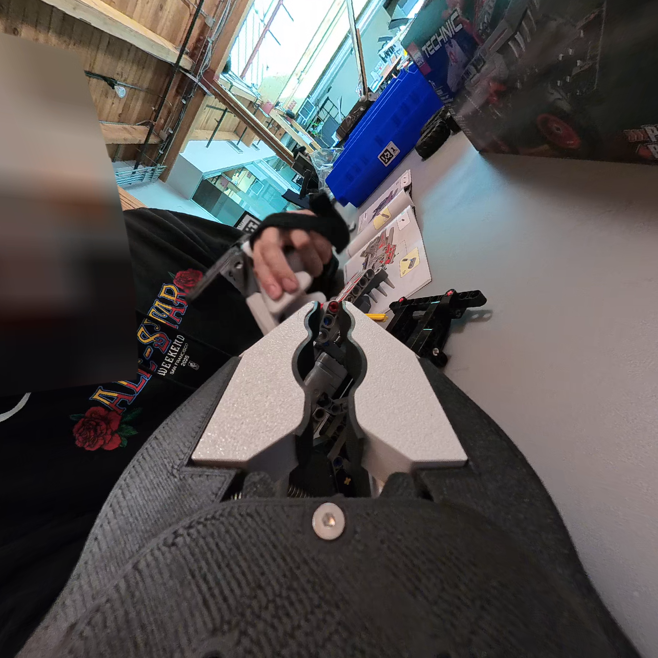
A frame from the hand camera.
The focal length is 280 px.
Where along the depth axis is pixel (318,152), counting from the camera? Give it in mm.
1083
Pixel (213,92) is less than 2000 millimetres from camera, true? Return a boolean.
false
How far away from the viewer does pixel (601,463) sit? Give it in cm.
9.7
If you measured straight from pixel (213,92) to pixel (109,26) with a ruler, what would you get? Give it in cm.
185.7
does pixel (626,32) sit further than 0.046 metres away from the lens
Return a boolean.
true
